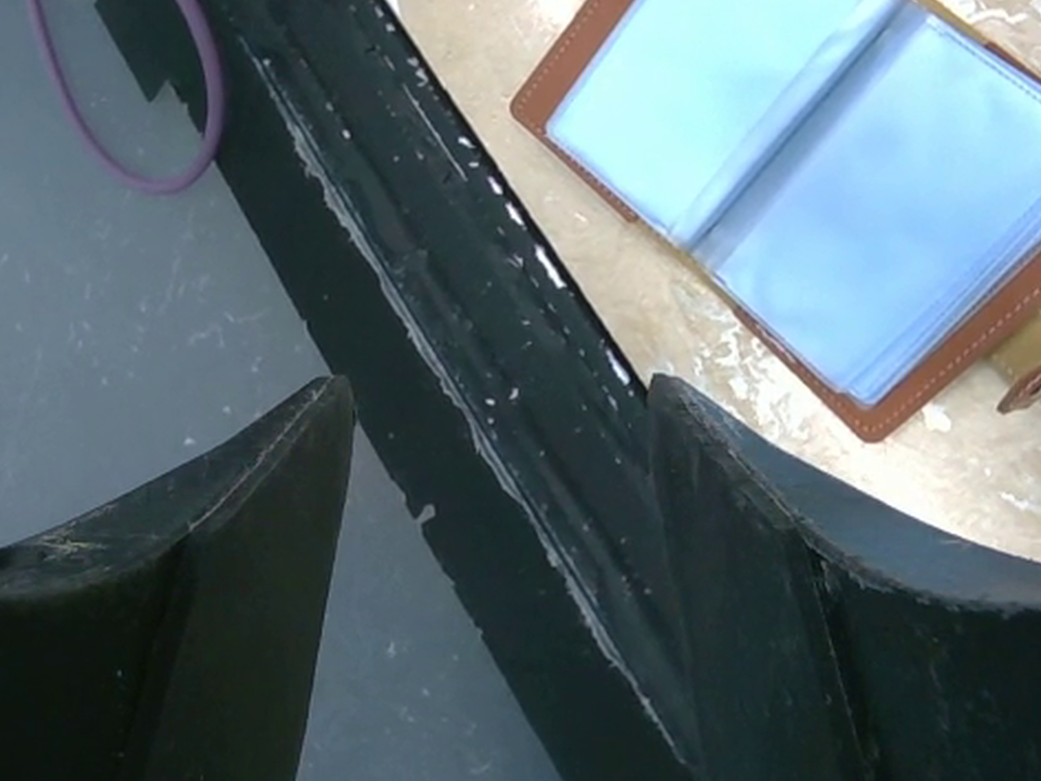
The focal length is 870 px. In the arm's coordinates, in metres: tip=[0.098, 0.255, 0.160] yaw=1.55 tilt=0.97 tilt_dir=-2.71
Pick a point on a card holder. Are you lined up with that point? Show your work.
Card holder: pixel (839, 124)
Spot straight below the gripper: (748, 332)
Gap right in the picture ≈ 0.028 m
Gap up in the picture ≈ 0.062 m
Picture right, in the arm's axes = (cos(yaw), sin(yaw)) = (cos(1.55), sin(1.55)) = (0.021, 1.000)
Picture up, in the arm's axes = (-sin(yaw), cos(yaw)) = (-1.000, 0.021)
Move = gap right * picture right + gap up * picture up = 0.028 * (0.021, 1.000) + 0.062 * (-1.000, 0.021) = (-0.061, 0.029) m
Goal = tip + move = (0.098, 0.255) + (-0.061, 0.029) = (0.037, 0.284) m
Distance to move = sqrt((-0.061)^2 + 0.029^2) = 0.068 m
Lined up (within 0.02 m)? 0.068 >= 0.02, so no
